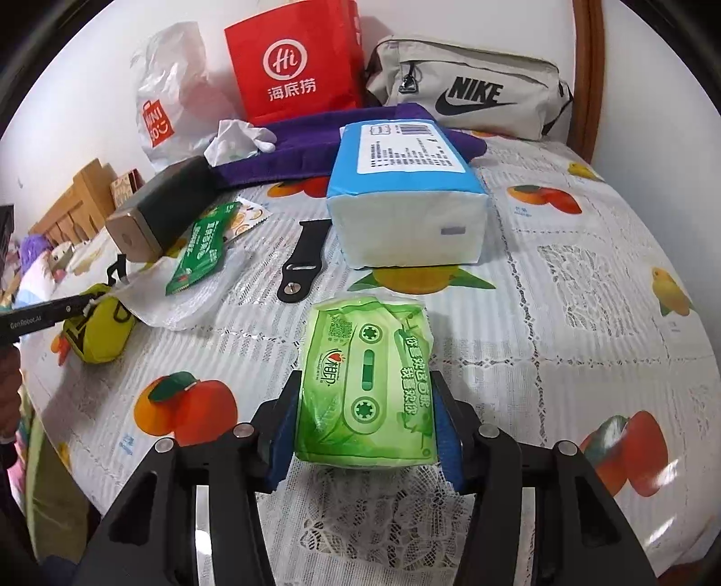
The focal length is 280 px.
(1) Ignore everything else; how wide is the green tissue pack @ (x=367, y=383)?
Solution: About 49 mm
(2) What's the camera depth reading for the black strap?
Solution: About 189 mm
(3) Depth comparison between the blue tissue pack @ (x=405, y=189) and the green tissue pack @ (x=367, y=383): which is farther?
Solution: The blue tissue pack
